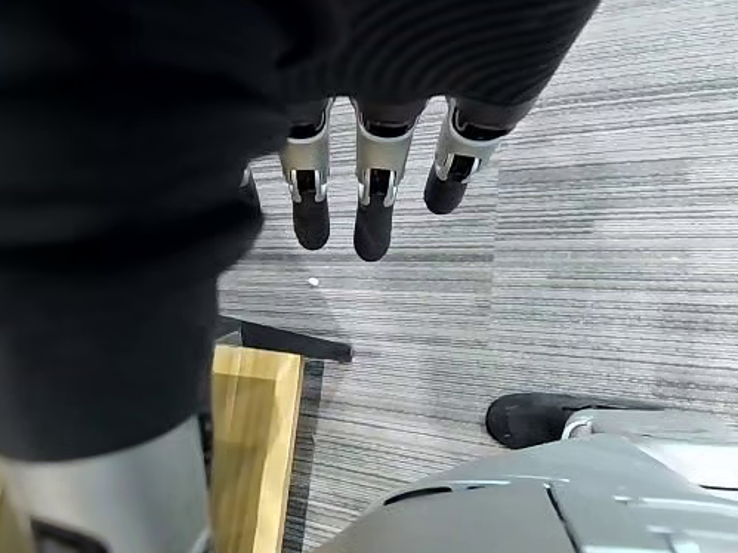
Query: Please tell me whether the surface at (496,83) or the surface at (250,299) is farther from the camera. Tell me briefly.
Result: Farther: the surface at (250,299)
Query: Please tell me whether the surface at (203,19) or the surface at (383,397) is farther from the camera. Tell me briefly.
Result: Farther: the surface at (383,397)
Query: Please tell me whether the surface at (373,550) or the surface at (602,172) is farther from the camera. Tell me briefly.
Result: Farther: the surface at (602,172)
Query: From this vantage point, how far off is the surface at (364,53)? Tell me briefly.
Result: 6.5 centimetres or so.
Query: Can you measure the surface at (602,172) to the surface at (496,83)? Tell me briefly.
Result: Roughly 53.3 centimetres.
